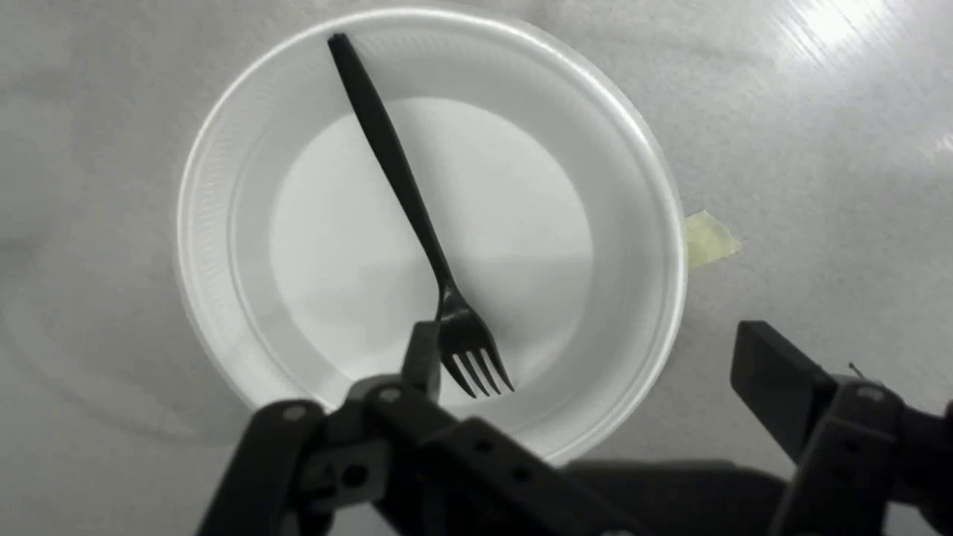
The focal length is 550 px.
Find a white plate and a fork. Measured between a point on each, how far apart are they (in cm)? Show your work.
White plate: pixel (513, 194), depth ≈ 24.0 cm
Fork: pixel (408, 190), depth ≈ 22.9 cm
Difference in the image plane ≈ 4.5 cm
Depth difference = 24.0 − 22.9 = 1.1 cm
Total distance = √(difference in the image plane² + depth difference²) = √(4.5² + 1.1²) = 4.6 cm
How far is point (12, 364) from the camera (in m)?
0.310
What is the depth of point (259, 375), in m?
0.270
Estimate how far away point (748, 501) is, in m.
0.088
